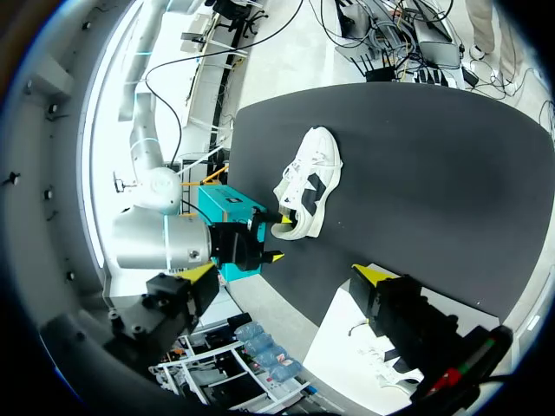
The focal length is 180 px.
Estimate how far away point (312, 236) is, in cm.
47.9
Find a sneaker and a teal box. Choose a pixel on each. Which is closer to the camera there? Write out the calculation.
Sneaker: pixel (313, 175), depth ≈ 40.3 cm
Teal box: pixel (222, 204), depth ≈ 63.2 cm
Compare the depths: 40.3 < 63.2
Answer: sneaker
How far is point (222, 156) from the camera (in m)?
2.529
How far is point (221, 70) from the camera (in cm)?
270.1
